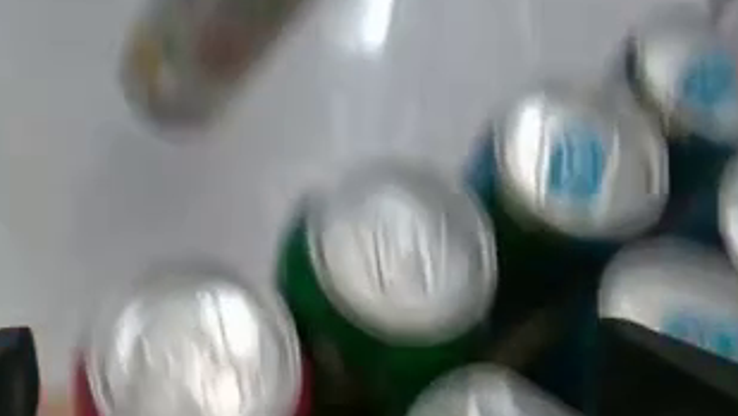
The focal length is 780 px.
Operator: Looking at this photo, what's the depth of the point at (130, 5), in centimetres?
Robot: 46.7cm
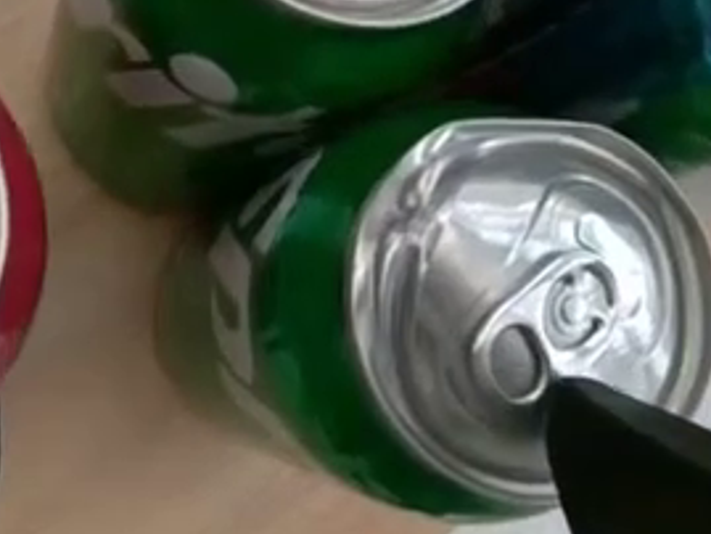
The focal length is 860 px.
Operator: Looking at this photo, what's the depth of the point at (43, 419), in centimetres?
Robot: 20.7cm
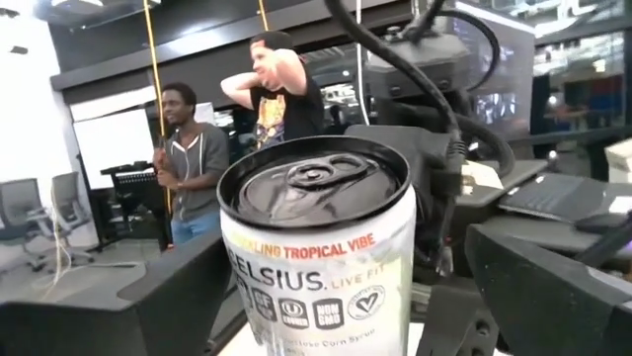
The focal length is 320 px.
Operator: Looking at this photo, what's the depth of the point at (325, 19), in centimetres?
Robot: 341.4cm
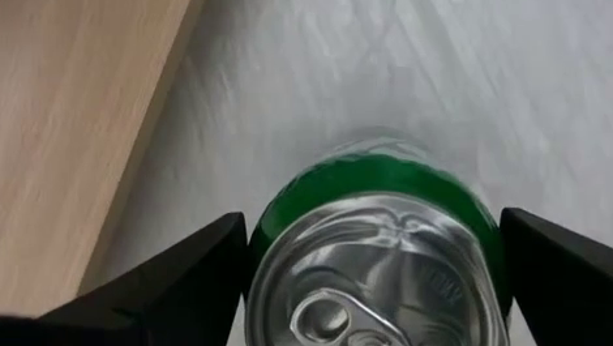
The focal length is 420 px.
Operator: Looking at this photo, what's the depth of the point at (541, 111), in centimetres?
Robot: 19.0cm
